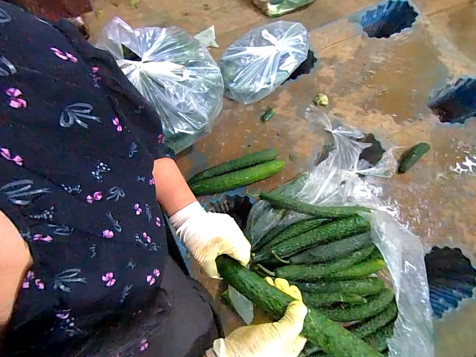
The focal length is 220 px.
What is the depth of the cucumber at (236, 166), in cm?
68.6
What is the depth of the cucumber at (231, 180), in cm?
66.9
